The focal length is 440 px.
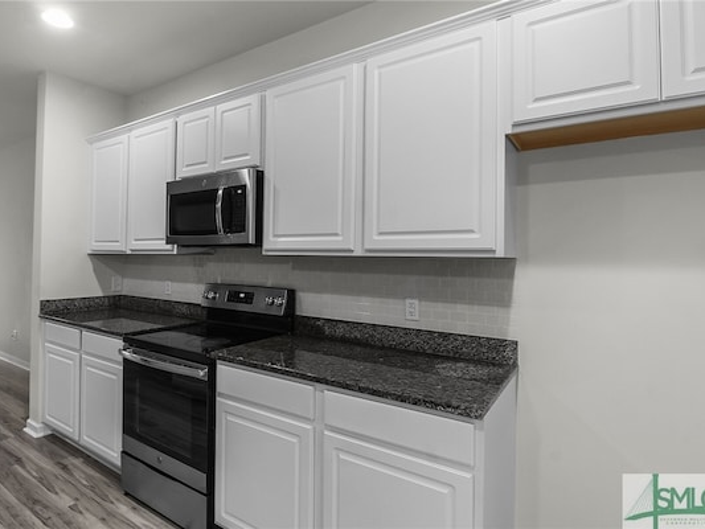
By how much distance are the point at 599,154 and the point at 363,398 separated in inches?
52.2

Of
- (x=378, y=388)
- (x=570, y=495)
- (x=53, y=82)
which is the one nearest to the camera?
(x=378, y=388)

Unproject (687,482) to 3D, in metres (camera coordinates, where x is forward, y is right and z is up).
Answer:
(1.63, 1.20, -0.78)

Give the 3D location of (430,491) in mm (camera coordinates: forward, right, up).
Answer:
(1454, 255, -749)

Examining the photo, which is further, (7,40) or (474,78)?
(7,40)

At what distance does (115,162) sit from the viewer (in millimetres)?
3165

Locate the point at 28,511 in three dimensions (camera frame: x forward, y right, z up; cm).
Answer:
(221, -170, -130)

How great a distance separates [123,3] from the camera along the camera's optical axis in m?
2.33

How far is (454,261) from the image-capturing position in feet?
6.77

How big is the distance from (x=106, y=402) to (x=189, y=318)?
2.54ft

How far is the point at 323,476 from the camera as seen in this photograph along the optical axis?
1687 mm

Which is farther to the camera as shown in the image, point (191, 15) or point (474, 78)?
point (191, 15)

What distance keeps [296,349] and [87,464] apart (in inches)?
70.2

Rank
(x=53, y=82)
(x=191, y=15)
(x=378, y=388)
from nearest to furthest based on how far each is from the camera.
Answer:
(x=378, y=388)
(x=191, y=15)
(x=53, y=82)

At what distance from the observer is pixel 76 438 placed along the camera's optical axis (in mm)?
2796

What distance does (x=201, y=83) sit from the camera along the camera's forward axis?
3177mm

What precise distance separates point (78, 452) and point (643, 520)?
3.21m

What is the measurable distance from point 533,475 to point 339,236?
1330mm

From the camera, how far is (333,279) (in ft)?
7.99

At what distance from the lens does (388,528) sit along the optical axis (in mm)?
1534

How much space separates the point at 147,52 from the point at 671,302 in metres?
3.26

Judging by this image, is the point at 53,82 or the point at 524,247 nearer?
the point at 524,247

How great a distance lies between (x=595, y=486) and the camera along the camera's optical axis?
5.84 feet
